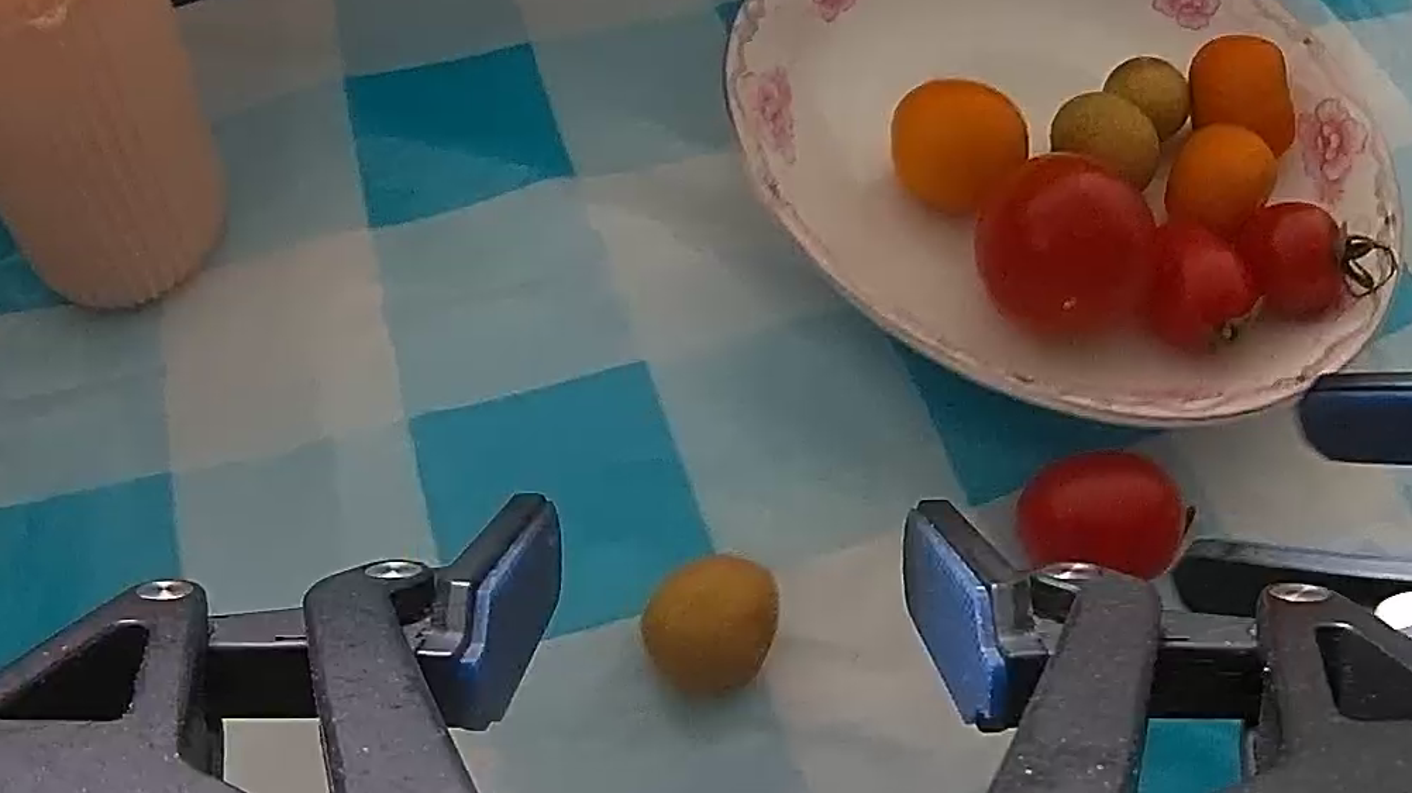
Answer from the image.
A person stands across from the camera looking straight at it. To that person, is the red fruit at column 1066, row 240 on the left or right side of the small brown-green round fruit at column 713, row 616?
left
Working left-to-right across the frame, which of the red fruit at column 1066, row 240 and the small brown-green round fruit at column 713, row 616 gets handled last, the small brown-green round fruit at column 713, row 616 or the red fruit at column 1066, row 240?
the red fruit
